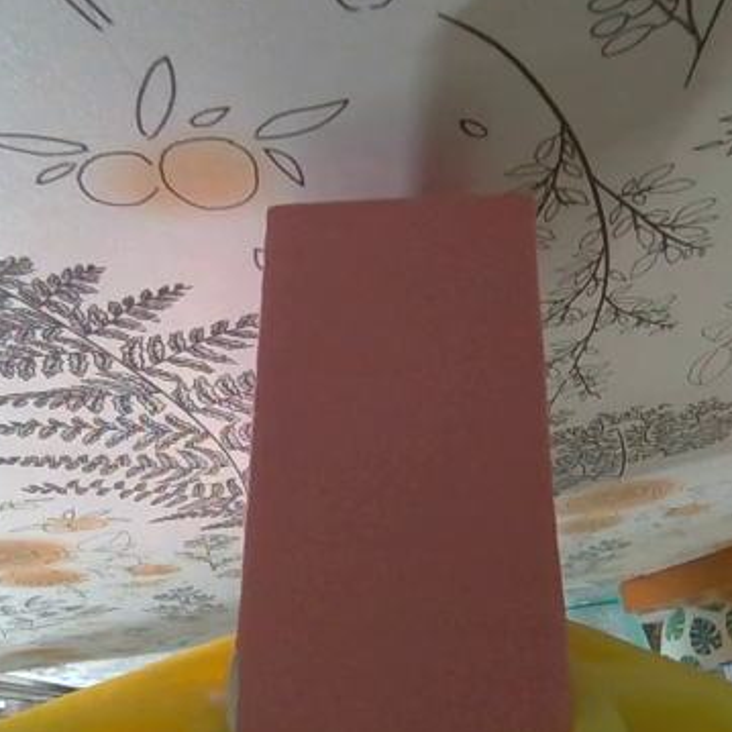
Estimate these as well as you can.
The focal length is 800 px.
Prompt: How far is it from the fingertips to the paper box seen at (402, 474)? Use a full sentence.
Response: The distance from the fingertips to the paper box seen at (402, 474) is 1.3 inches.

